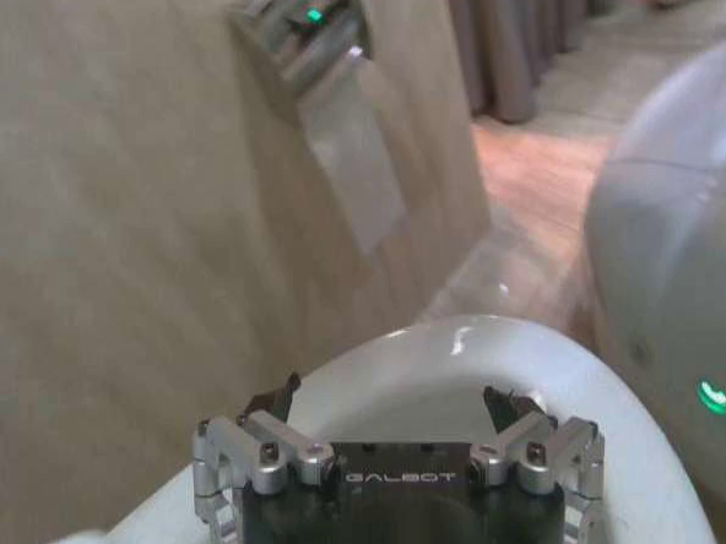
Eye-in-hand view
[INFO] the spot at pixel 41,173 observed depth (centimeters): 45.8
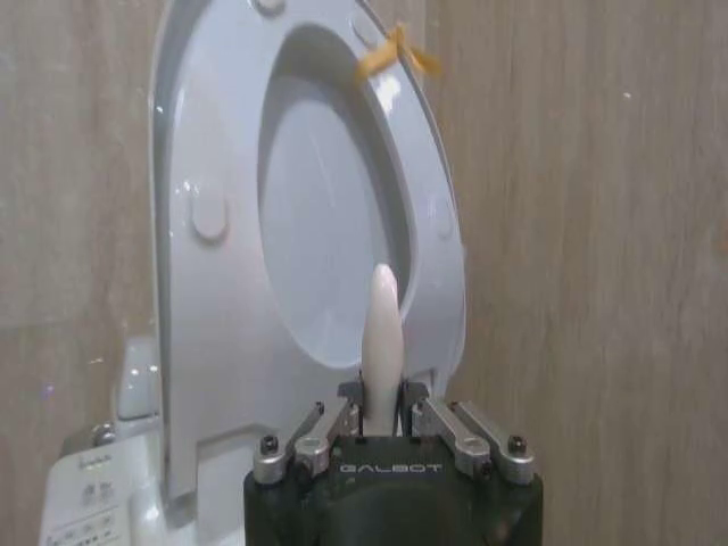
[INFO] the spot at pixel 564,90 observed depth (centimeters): 67.5
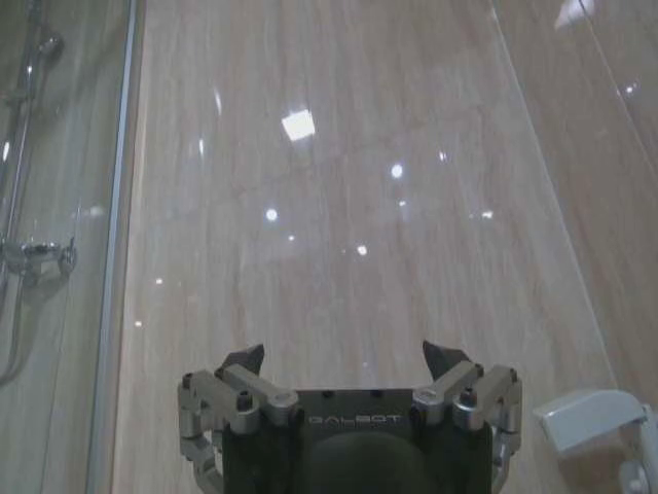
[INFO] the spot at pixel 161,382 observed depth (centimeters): 85.0
